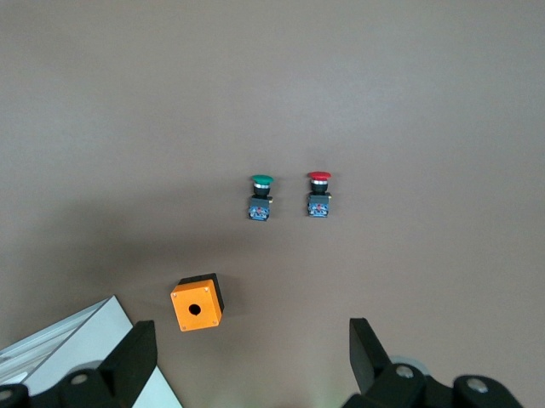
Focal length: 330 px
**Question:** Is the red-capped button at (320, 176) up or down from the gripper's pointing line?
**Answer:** up

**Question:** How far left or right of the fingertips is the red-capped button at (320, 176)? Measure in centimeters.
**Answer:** 9.5 centimeters right

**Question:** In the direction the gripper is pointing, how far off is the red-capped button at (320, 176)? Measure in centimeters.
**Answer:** 42.0 centimeters

